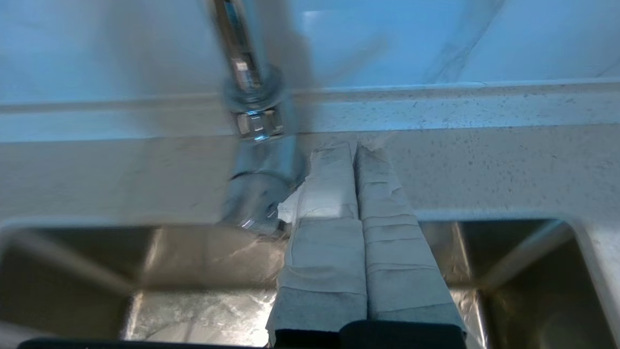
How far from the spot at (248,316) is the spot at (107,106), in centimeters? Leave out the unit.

30.6

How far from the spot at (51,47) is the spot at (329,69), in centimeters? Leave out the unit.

22.8

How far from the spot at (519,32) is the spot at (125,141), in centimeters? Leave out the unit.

36.6

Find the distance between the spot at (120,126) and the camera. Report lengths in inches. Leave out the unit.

13.6

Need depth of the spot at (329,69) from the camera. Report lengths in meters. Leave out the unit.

0.296

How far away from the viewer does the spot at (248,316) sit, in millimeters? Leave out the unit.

468

